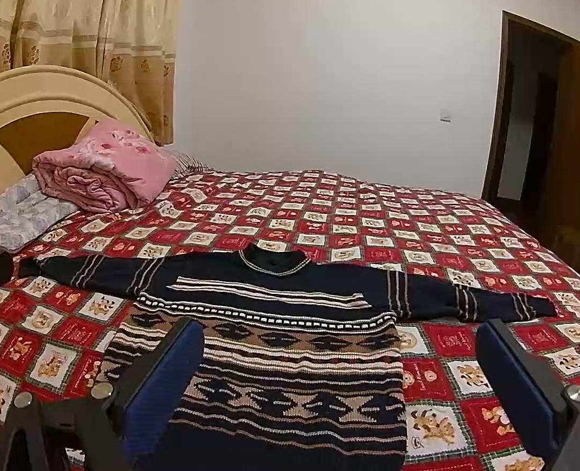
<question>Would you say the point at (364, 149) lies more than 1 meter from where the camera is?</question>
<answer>yes</answer>
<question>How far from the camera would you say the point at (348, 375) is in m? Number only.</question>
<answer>0.42</answer>
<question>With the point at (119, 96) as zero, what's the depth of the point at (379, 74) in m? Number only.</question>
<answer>0.73</answer>
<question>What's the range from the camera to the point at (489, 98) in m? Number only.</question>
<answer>2.10</answer>
